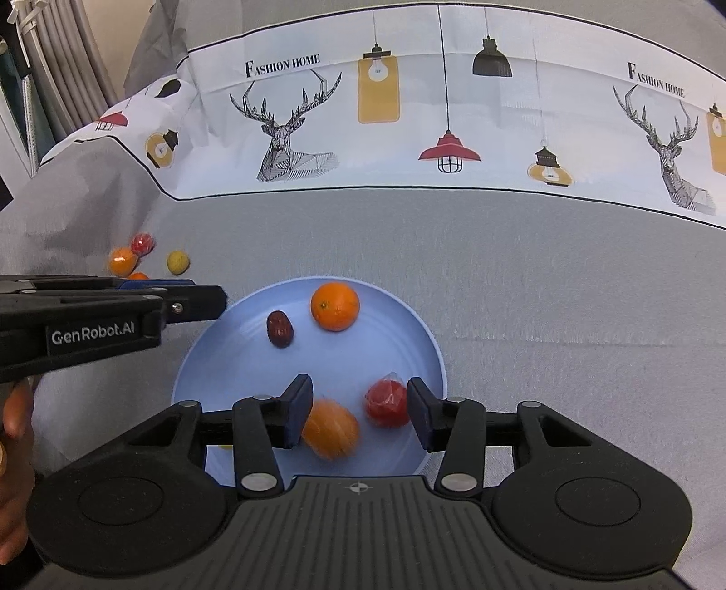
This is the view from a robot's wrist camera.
**Is it the case that the blurred orange fruit near (330, 431) is closer to the camera than the dark red date near (279, 329)?**
Yes

**Distance of the blue plate near (427, 336) from the lens? Round it. Reply in plain English.**
Around 0.23m.

**Is the red wrapped fruit near (386, 404) nearer than 0.4m to the camera or not?**
Yes

**Can you tell how far the spot at (263, 436) is from the camera? Round it. Reply in plain English.**
It's 0.07m away.

**At what distance from the camera does the spot at (216, 268) appear? Round it. Reply in plain English.**
It's 0.35m away.

